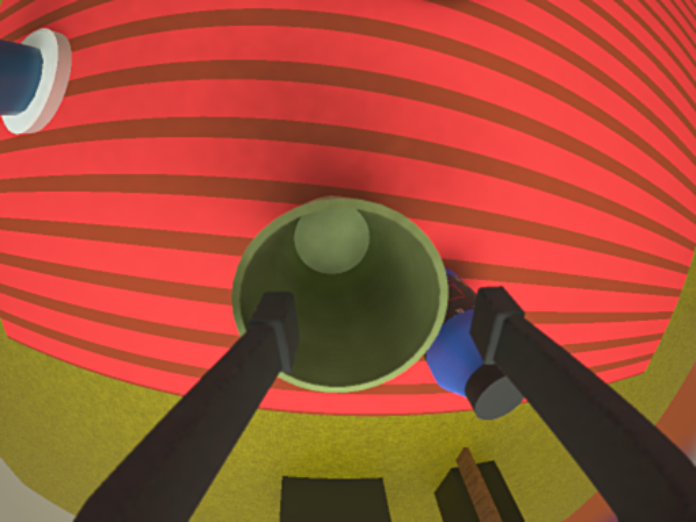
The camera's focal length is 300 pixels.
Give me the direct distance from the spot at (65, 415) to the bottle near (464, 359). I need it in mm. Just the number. 2241
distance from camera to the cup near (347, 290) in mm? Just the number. 179
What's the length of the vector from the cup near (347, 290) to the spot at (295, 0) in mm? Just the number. 189
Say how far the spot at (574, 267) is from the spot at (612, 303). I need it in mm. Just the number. 102
